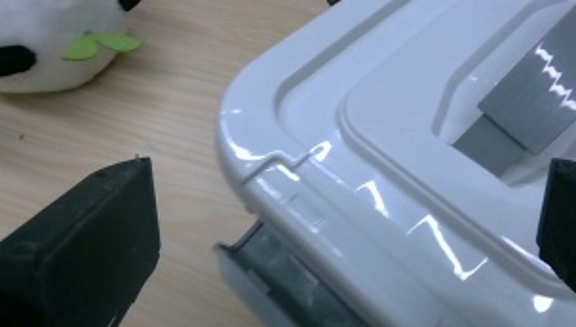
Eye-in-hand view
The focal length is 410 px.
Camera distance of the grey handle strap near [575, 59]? 130mm
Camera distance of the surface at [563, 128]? 125mm
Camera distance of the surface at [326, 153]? 138mm
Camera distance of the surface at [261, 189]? 129mm
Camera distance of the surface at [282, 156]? 134mm
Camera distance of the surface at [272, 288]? 142mm
